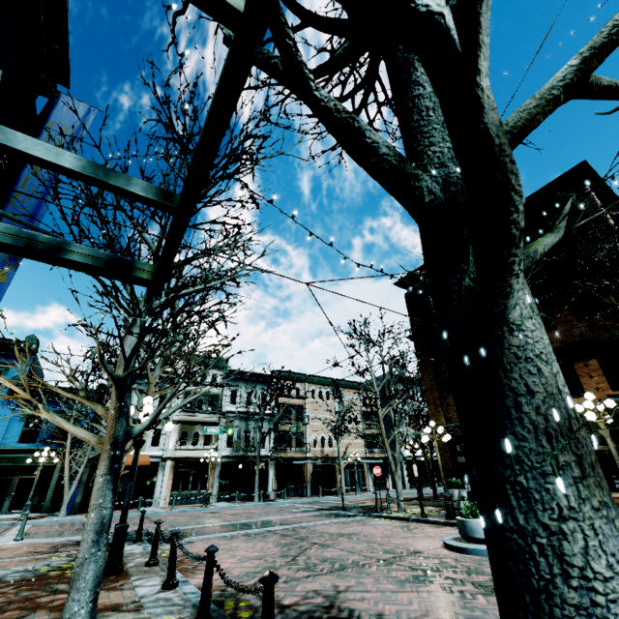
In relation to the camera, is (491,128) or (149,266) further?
(149,266)

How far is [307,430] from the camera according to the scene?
32469 millimetres

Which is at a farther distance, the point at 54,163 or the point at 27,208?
the point at 27,208

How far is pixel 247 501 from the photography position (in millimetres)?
25766

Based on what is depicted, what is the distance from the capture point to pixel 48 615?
4.67 metres

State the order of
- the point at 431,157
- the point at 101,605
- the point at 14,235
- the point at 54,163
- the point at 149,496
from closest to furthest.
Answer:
1. the point at 431,157
2. the point at 54,163
3. the point at 14,235
4. the point at 101,605
5. the point at 149,496

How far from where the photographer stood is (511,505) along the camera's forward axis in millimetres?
780

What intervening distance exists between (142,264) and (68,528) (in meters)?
19.0

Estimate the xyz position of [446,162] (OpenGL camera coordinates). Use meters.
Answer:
(0.54, 0.57, -1.21)

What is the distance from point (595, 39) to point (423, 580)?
26.0ft

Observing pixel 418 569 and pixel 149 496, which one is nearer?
pixel 418 569

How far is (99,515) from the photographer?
418 cm

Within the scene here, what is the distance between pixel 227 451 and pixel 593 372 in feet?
85.4

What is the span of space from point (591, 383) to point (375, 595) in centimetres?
1281

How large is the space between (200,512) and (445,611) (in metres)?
19.7

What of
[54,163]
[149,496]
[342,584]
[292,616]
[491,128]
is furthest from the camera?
[149,496]

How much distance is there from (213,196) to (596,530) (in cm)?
725

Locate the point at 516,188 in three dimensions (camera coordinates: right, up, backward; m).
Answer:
(0.51, 0.30, -0.76)

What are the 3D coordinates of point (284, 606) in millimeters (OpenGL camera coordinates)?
(-396, -4771, -4965)

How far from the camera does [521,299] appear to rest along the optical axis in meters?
0.97

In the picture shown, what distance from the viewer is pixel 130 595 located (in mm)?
5352

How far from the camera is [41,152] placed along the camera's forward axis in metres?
1.49

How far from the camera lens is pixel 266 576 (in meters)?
2.97
